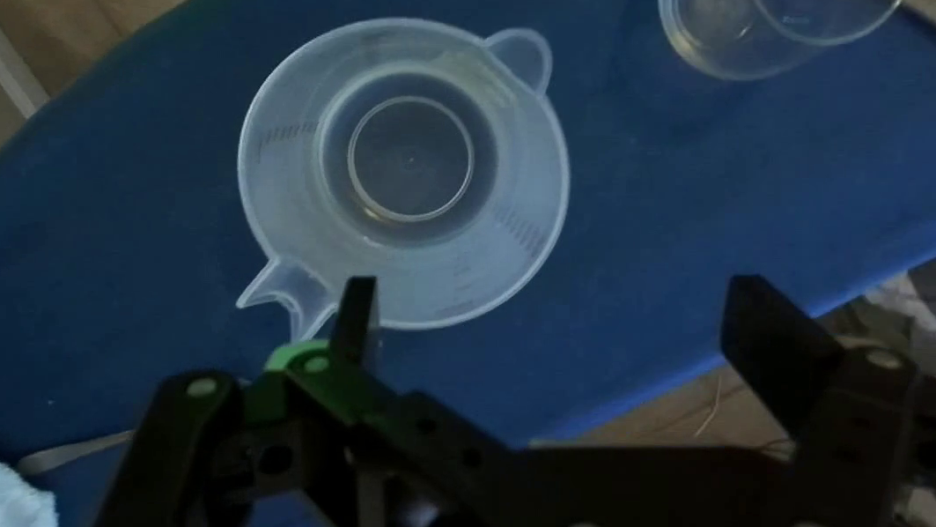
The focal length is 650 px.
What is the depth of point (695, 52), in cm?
36.7
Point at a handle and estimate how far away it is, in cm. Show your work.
Position in the image: (285, 285)
Endpoints: (256, 277), (324, 323)
Apparent size = √((324 − 256)² + (323 − 277)²) = 82 px
True size ≈ 3.7 cm
Distance = focal length × true size ÷ apparent size = 650 × 3.7 ÷ 82 = 29.3 cm
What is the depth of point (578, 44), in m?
0.37
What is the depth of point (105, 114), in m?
0.37
